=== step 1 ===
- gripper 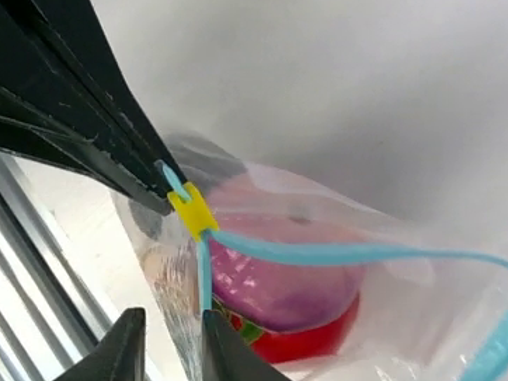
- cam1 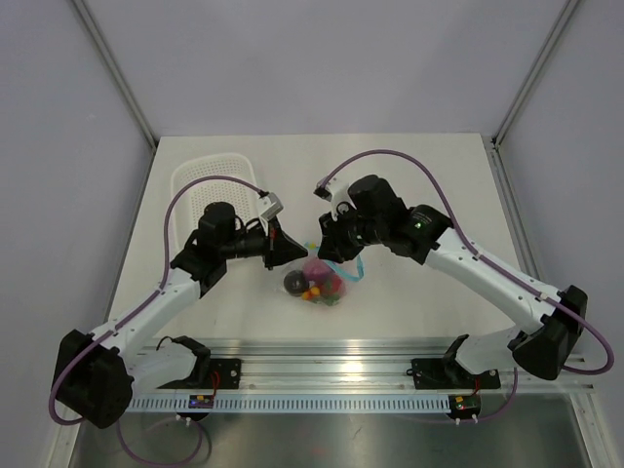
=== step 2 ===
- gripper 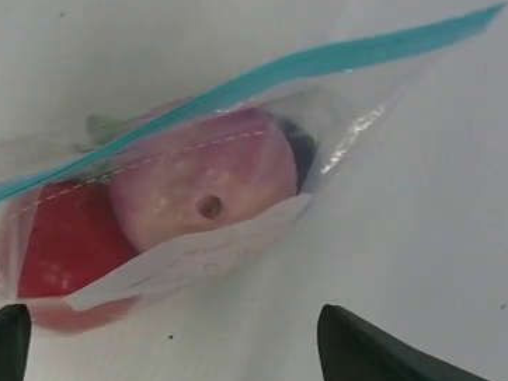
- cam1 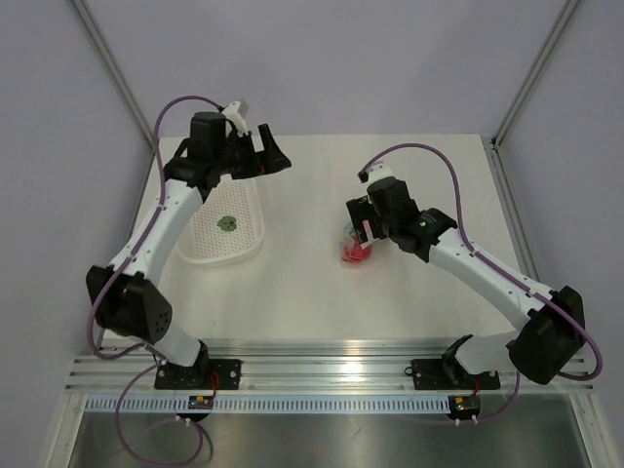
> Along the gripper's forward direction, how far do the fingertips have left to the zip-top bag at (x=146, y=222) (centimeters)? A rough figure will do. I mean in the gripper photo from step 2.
7
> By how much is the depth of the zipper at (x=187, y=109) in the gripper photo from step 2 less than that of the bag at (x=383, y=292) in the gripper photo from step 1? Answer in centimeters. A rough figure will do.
18
